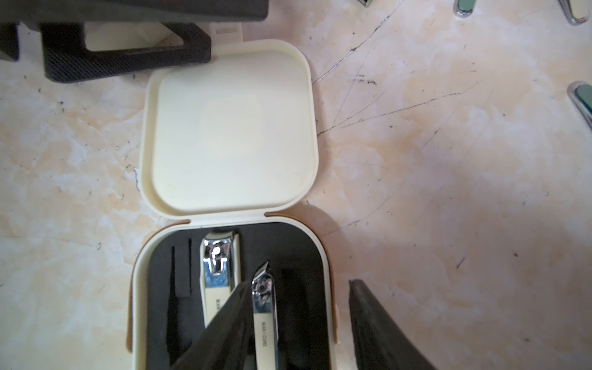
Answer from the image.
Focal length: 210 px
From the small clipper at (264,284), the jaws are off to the right as seen in the photo.
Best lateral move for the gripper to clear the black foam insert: right.
